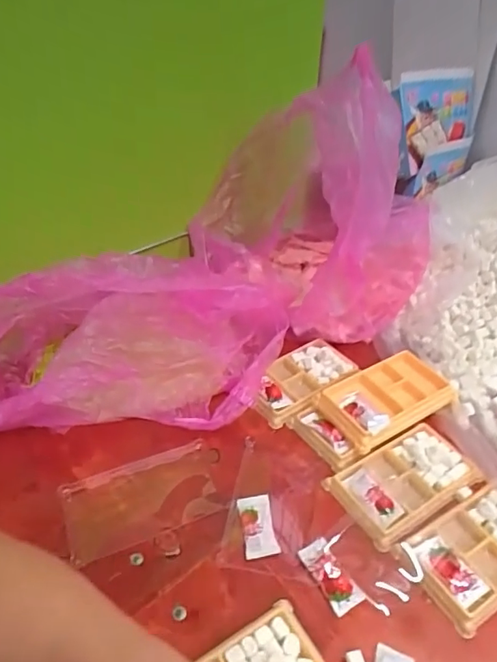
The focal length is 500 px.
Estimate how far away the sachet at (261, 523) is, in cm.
43.7
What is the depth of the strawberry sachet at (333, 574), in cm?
40.4
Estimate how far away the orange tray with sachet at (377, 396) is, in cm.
54.2
